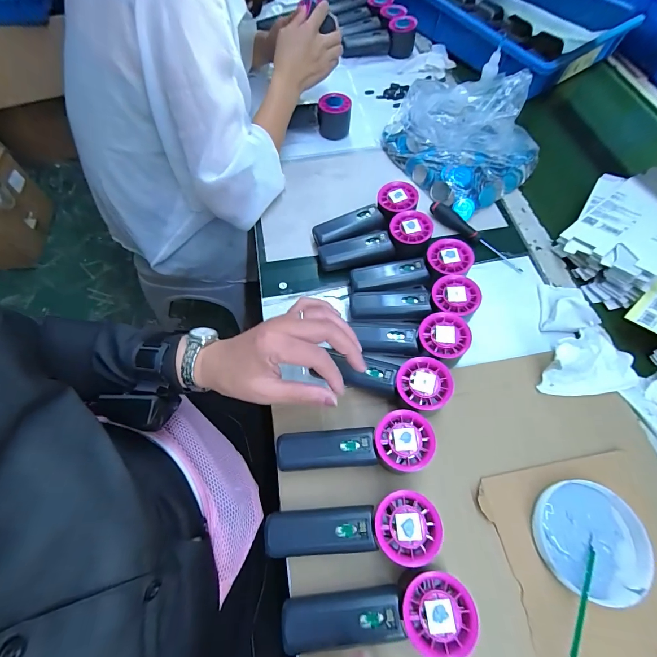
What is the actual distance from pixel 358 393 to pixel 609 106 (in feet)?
3.105

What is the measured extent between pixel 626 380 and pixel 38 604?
55.4cm

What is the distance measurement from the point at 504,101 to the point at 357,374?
20.26 inches

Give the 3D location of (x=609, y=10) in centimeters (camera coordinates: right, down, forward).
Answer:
(66.1, -74.8, 78.2)

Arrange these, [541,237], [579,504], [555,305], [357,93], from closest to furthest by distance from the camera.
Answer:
[579,504] < [555,305] < [541,237] < [357,93]

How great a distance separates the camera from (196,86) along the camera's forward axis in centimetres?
38.9

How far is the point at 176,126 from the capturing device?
443 millimetres

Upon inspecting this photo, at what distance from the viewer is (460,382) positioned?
1.321ft

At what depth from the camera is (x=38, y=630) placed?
15.7cm

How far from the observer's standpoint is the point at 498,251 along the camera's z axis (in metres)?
0.496

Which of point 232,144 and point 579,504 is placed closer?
point 579,504

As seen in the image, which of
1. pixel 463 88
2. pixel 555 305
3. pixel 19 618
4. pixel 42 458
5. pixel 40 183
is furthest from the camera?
pixel 40 183

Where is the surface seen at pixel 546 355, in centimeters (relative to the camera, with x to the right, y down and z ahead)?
(27.3, 3.3, 41.6)

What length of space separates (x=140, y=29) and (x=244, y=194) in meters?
0.201

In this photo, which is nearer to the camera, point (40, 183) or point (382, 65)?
point (382, 65)

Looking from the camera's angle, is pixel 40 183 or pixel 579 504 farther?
pixel 40 183

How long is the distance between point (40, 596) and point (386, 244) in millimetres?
439

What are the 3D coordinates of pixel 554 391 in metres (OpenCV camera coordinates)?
(0.269, 0.075, 0.396)

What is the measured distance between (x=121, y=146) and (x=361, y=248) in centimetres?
40.3

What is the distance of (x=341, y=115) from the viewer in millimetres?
578

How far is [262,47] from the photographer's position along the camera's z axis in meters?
0.655

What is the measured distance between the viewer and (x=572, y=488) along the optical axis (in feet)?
1.119

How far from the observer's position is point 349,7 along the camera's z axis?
79.0 cm
